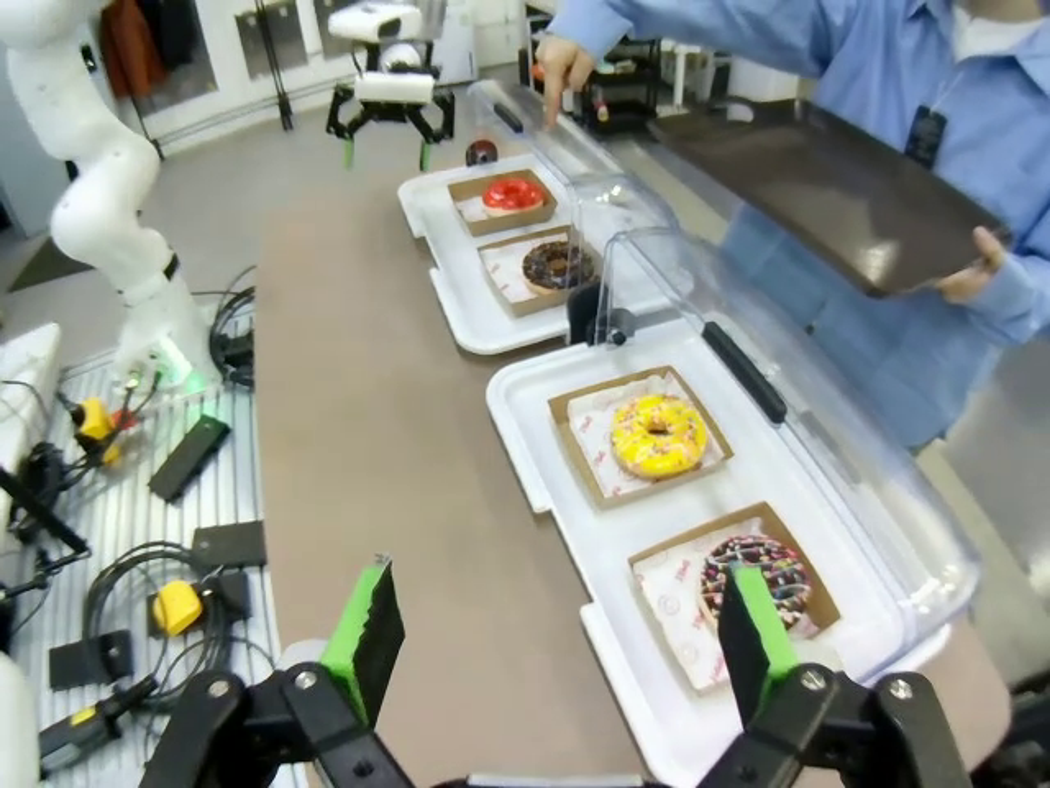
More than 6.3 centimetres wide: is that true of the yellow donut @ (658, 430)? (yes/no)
yes
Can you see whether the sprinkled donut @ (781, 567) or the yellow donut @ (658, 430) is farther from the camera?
yellow donut
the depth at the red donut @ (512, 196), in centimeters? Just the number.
85.0
